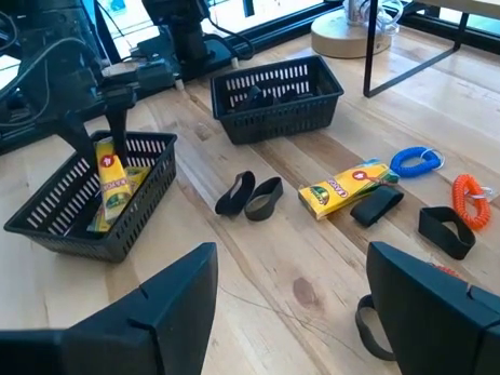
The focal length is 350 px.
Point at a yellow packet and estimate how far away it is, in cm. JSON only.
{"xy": [329, 195], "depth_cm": 34.7}
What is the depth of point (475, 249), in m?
0.30
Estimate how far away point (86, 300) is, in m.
0.32
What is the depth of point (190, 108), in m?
0.54
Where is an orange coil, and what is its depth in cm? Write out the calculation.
Location: (467, 188)
Endpoints: (455, 181), (486, 223)
Size in pixels = sqrt((486 - 455)^2 + (223 - 181)^2) = 52 px
True size: about 5.1 cm
Distance = focal length * true size / size in pixels = 350 * 5.1 / 52 = 34.3 cm
